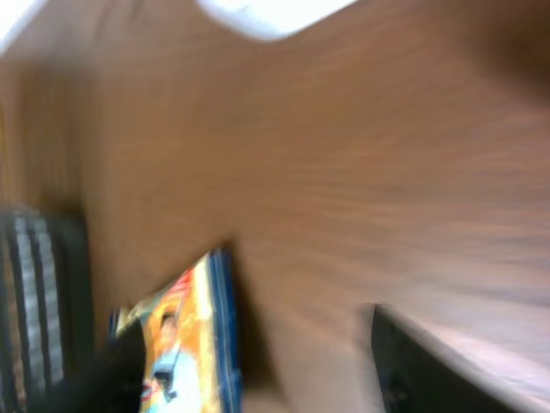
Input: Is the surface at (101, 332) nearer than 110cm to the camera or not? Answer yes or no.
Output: yes
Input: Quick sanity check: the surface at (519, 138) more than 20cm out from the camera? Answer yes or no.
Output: no
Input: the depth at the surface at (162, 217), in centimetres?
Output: That's 33.3cm.
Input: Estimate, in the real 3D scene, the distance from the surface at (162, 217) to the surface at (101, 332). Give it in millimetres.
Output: Straight line: 239mm.
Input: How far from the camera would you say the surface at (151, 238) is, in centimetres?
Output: I'd estimate 34.9cm.
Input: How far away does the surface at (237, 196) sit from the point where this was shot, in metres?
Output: Close to 0.260m.
